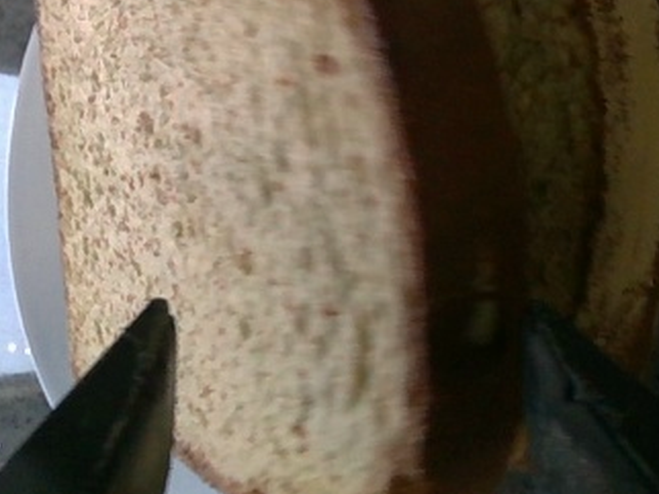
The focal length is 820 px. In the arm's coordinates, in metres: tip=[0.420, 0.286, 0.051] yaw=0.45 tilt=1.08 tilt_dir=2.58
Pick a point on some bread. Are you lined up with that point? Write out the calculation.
Bread: at (287, 160)
Spot straight below the gripper: (380, 328)
Gap right in the image ≈ -0.013 m
Gap up in the image ≈ 0.024 m
Image right, in the arm's axes = (cos(yaw), sin(yaw)) = (cos(0.45), sin(0.45)) = (0.900, 0.435)
Image up, in the arm's axes = (-sin(yaw), cos(yaw)) = (-0.435, 0.900)
Move = gap right * image right + gap up * image up = -0.013 * (0.900, 0.435) + 0.024 * (-0.435, 0.900) = (-0.022, 0.016) m
New position = tip + move = (0.420, 0.286) + (-0.022, 0.016) = (0.398, 0.302) m
Distance to move = sqrt((-0.022)^2 + 0.016^2) = 0.027 m
Lined up (within 0.02 m)? 0.027 >= 0.02, so no
